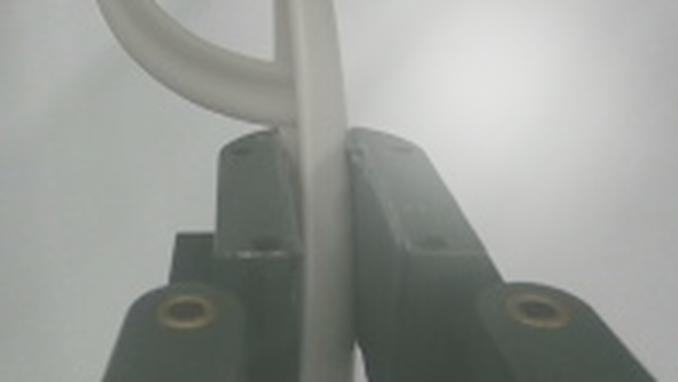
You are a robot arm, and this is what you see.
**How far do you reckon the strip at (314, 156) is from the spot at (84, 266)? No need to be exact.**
Approx. 11 cm

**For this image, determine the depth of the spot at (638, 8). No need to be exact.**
Approx. 30 cm

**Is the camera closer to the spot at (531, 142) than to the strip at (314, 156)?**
No

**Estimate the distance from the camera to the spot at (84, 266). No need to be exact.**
Approx. 18 cm

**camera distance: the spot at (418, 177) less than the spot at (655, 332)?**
Yes

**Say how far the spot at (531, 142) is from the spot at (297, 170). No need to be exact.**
Approx. 17 cm

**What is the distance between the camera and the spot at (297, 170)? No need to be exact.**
Approx. 9 cm

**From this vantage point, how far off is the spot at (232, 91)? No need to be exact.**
Approx. 9 cm

